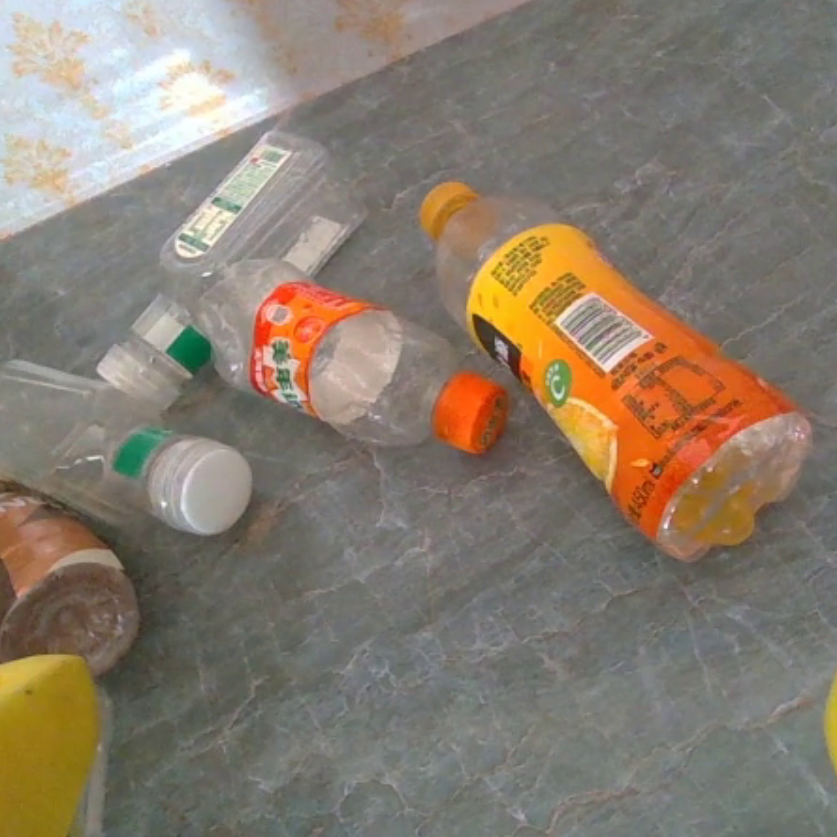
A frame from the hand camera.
Which direction, left or right, would you tug the orange-labelled bottle @ (x=631, y=373) to get it nearer the middle of the image? Format: JSON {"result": "left"}
If you covered the half of the photo that doesn't show the white-capped bottle @ (x=104, y=457), which half would stay visible, right or left? Format: JSON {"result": "left"}
Which side of the crumpled red-labelled bottle @ (x=356, y=354), right or left in the image, would need padding to protect it from a sideways knock against the orange-labelled bottle @ (x=631, y=373)? Format: JSON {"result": "right"}
Of the two ends of the x-interval covering the brown-wrapped bottle @ (x=38, y=580) and the crumpled red-labelled bottle @ (x=356, y=354), which, left or right, is set by the brown-wrapped bottle @ (x=38, y=580)? Format: JSON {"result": "left"}
If this photo were rotated 180 degrees, would the brown-wrapped bottle @ (x=38, y=580) end up left of centre? Format: JSON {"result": "no"}
